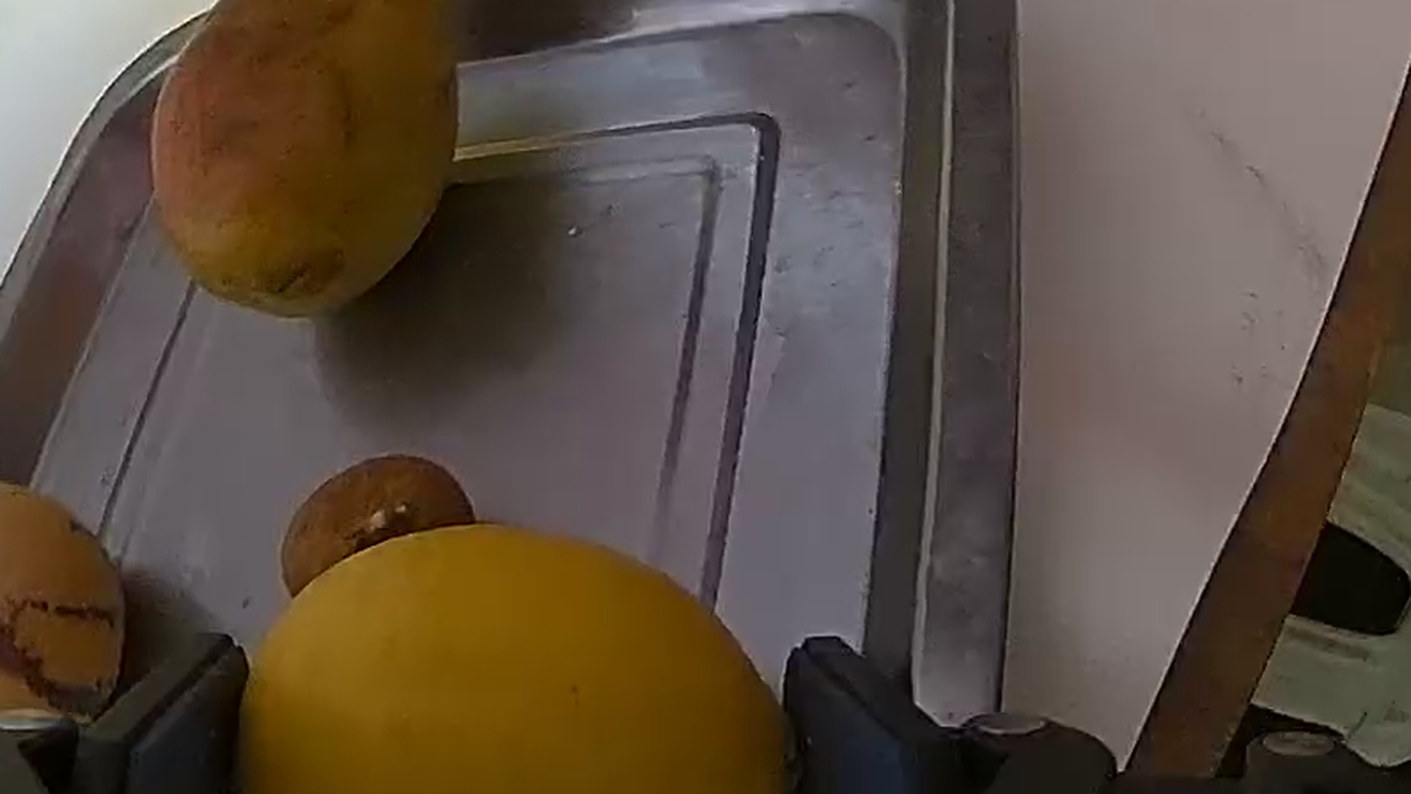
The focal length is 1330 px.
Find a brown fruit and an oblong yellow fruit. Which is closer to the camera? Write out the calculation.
Brown fruit: pixel (389, 497), depth ≈ 18.3 cm
Oblong yellow fruit: pixel (506, 761), depth ≈ 11.2 cm
Depths: 11.2 < 18.3
Closer to the camera: oblong yellow fruit
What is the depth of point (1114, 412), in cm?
17.6
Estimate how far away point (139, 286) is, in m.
0.265
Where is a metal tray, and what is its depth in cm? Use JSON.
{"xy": [702, 303], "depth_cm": 20.4}
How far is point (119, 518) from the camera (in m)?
0.233
